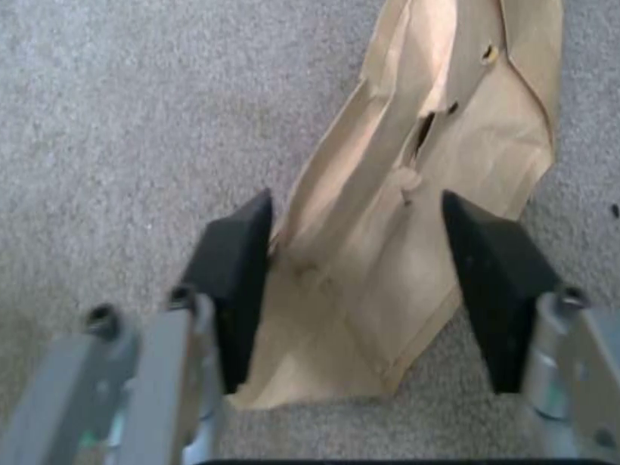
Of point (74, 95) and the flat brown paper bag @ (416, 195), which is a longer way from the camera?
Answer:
Point (74, 95).
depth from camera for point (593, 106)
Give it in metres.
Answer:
0.173 metres.
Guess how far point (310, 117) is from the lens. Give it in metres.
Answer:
0.188 metres.
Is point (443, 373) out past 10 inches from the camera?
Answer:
No.
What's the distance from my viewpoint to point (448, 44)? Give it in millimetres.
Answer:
129 millimetres.
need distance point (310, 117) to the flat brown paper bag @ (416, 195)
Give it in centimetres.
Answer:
7.0 centimetres.
